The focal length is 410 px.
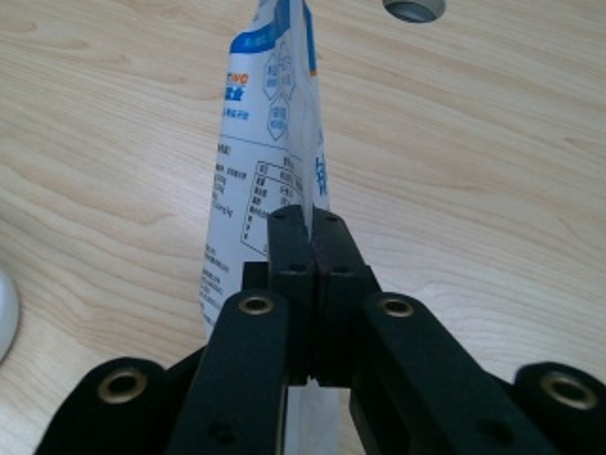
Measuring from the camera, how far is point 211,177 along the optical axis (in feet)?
0.816

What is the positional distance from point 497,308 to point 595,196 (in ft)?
0.332

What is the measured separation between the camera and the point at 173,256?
0.225 m

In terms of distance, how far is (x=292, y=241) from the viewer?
0.310ft

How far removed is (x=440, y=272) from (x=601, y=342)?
0.084 m

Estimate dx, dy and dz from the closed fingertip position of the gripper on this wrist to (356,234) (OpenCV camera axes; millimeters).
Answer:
(31, -5, 126)

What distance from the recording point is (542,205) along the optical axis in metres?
0.256

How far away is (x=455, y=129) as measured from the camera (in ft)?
0.908

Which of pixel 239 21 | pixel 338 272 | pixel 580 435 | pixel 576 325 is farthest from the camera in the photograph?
pixel 239 21

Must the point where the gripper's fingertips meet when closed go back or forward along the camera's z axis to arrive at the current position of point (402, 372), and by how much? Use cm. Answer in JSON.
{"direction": "back", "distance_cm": 5.2}

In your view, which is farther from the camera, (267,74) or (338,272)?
(267,74)

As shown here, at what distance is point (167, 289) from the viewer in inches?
8.53

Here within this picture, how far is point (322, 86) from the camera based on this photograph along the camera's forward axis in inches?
11.27

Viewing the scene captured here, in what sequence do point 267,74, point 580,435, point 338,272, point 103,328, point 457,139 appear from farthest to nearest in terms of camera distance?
point 457,139
point 103,328
point 267,74
point 338,272
point 580,435

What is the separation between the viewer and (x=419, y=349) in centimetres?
6.5

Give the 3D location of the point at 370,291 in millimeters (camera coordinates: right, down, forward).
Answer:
(13, 13, 82)

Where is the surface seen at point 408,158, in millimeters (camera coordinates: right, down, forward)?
(65, -43, 264)

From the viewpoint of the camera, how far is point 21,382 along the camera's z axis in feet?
0.624

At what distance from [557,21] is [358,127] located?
0.622 ft

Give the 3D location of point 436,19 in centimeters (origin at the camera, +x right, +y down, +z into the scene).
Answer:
(10.1, -15.8, 32.3)

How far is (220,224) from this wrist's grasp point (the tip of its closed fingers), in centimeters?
4.4

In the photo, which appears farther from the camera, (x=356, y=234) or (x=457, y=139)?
(x=457, y=139)

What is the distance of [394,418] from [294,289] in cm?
2.9

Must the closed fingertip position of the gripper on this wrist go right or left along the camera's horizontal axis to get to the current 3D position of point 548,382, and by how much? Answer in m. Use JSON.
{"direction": "right", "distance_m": 0.036}

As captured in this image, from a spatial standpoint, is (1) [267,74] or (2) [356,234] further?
(2) [356,234]

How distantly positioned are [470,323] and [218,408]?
19.8cm

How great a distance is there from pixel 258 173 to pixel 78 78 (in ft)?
0.739
